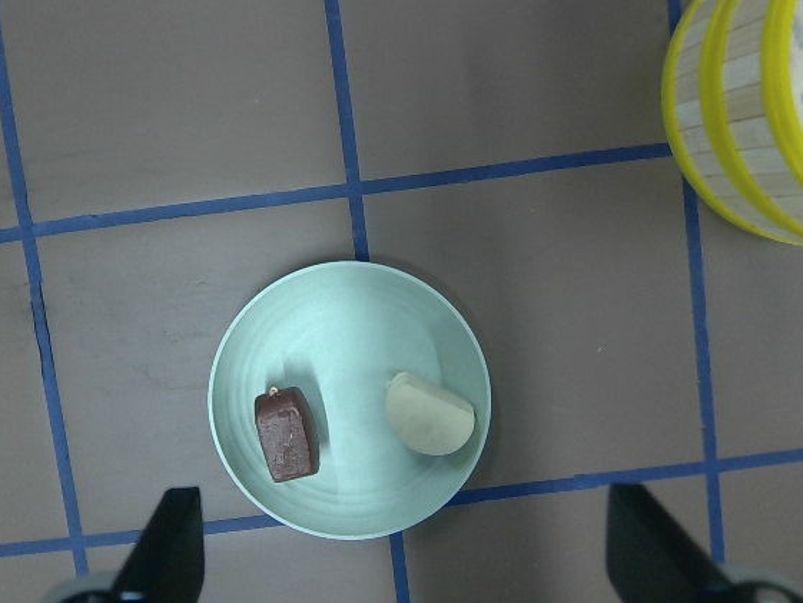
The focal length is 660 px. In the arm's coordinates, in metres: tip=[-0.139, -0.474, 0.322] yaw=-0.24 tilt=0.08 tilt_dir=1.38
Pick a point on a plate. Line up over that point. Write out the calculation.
Plate: pixel (334, 330)
Spot straight below the gripper: (371, 328)
Gap right in the image ≈ -0.027 m
Gap up in the image ≈ -0.002 m
Image right, in the arm's axes = (cos(yaw), sin(yaw)) = (cos(-0.24), sin(-0.24)) = (0.971, -0.238)
Image up, in the arm's axes = (-sin(yaw), cos(yaw)) = (0.238, 0.971)
Move = gap right * image right + gap up * image up = -0.027 * (0.971, -0.238) + (-0.002) * (0.238, 0.971) = (-0.027, 0.004) m
New position = tip + move = (-0.139, -0.474) + (-0.027, 0.004) = (-0.166, -0.470) m
Length of the move = sqrt((-0.027)^2 + 0.004^2) = 0.027 m
Lined up before the move (within 0.02 m)? 0.027 >= 0.02, so no
